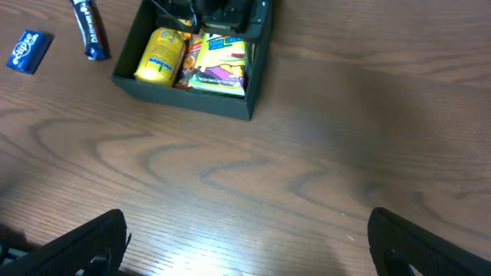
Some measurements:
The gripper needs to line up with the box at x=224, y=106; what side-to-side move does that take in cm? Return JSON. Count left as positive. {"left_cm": 2.8}
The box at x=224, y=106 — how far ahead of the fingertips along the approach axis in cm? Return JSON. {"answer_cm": 26.7}
